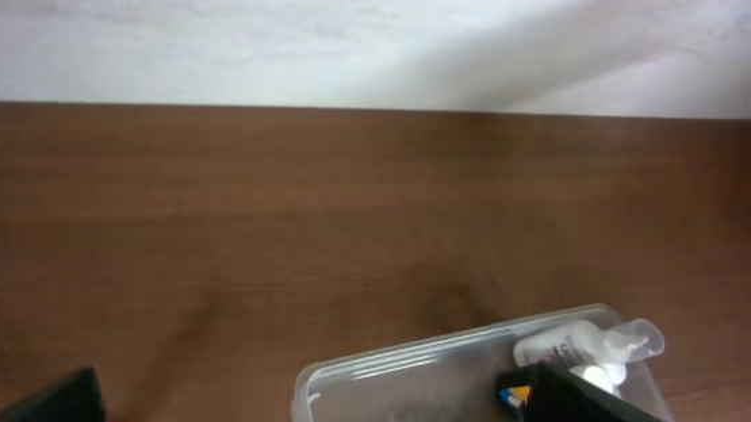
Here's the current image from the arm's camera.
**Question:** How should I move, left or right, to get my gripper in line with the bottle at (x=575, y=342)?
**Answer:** Right for the bottle at (x=575, y=342).

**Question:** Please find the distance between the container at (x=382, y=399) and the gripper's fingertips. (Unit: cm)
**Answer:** 36.3 centimetres.

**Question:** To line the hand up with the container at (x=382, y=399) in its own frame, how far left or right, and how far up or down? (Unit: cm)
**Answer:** Move the gripper 6.1 centimetres right and 26.2 centimetres down.

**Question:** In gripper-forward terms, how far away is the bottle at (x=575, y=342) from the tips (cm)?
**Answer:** 24.1 centimetres in the pointing direction.

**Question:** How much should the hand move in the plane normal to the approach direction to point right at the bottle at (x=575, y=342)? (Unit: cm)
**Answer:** To line the gripper up with the bottle at (x=575, y=342) in its own frame, it should move 23.2 centimetres right and 19.0 centimetres down.

